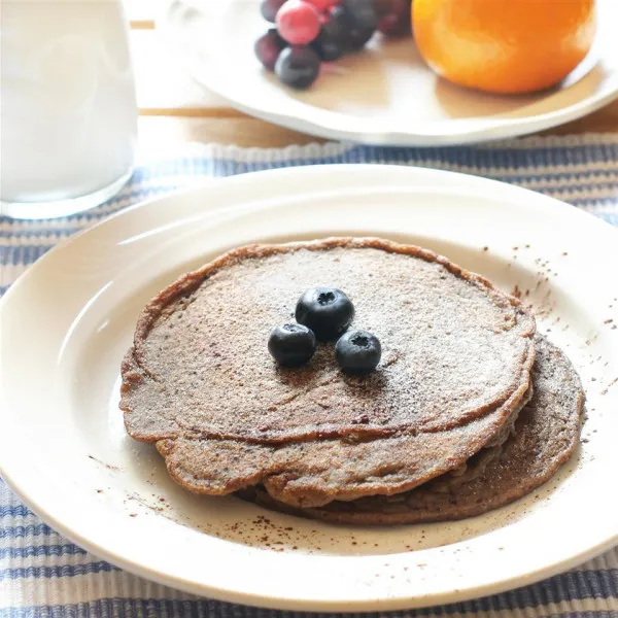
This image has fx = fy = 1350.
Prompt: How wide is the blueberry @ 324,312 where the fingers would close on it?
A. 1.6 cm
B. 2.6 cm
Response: A

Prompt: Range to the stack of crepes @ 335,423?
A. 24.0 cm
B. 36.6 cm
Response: B

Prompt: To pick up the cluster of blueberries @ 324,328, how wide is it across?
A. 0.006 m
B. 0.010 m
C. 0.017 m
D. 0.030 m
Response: D

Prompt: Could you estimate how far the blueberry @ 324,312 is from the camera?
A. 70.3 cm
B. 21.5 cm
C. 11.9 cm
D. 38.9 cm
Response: D

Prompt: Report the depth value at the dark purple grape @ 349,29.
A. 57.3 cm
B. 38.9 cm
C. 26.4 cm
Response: A

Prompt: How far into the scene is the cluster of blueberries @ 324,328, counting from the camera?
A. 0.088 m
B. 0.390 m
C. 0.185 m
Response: B

